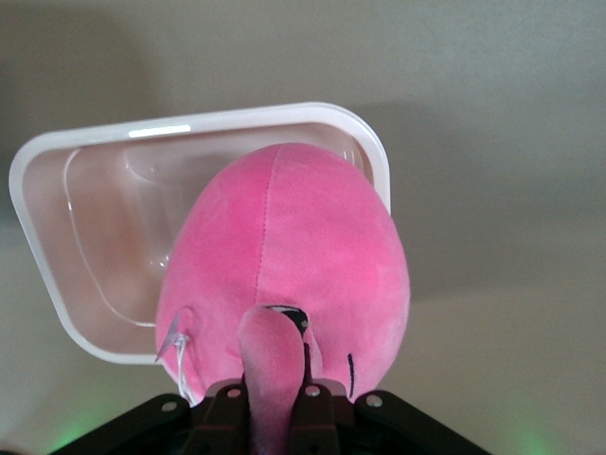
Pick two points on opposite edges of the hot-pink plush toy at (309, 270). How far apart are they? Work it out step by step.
Actual span ≈ 14.3 cm
Opposite edges: (167, 370), (388, 215)
Span in pixels = √((388 − 167)² + (370 − 215)²) = 270 px
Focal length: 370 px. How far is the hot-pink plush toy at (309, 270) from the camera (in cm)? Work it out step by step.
Distance from the camera = focal length × actual span / span in pixels = 370 × 14.3 / 270 = 19.6 cm
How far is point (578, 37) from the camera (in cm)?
34.9
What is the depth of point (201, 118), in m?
0.274
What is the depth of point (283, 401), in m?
0.109
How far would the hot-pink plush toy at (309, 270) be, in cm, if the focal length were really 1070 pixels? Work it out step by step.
Distance from the camera = focal length × actual span / span in pixels = 1070 × 14.3 / 270 = 56.7 cm
